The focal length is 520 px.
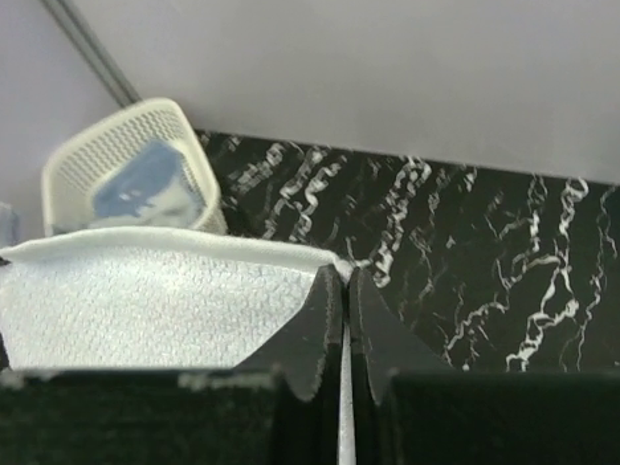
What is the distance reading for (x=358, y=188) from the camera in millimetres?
740

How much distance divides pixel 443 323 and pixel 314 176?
31.2 cm

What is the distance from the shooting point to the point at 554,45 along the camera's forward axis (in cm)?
49.9

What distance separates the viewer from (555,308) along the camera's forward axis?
1.776ft

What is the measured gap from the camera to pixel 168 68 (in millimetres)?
835

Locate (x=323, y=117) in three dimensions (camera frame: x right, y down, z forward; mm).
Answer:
(21, -170, 762)

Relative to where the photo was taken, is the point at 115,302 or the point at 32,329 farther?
the point at 32,329

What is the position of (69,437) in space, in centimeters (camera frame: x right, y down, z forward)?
(-1.5, 1.3, 3.3)

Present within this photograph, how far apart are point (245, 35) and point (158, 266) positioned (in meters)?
0.541

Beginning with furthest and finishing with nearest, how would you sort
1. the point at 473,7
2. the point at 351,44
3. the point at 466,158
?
the point at 466,158
the point at 351,44
the point at 473,7

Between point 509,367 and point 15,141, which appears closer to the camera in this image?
point 509,367

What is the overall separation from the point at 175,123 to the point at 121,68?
142 millimetres

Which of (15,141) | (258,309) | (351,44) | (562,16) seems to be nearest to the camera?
(258,309)

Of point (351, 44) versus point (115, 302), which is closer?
point (115, 302)

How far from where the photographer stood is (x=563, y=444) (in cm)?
3.0

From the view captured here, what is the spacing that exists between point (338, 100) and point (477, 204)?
0.239m

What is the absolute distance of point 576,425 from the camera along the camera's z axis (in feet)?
0.101

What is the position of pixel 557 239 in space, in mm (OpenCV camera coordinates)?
(291, 8, 589)

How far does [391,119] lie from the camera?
0.701 metres

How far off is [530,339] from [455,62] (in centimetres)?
31.7

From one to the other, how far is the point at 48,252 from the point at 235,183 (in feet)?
1.874

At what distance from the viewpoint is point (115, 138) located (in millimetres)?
902

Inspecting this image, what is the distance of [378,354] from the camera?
0.281 feet
